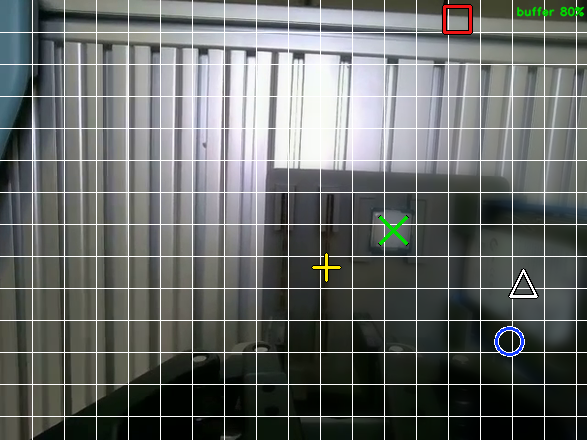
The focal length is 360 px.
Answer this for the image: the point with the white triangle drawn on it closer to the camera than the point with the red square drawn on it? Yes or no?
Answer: yes
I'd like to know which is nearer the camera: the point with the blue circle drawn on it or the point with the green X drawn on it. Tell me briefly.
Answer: Closer: the point with the blue circle drawn on it
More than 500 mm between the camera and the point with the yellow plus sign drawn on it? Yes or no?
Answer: no
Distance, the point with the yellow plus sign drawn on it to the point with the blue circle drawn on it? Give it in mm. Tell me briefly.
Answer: It comes to 143 mm.
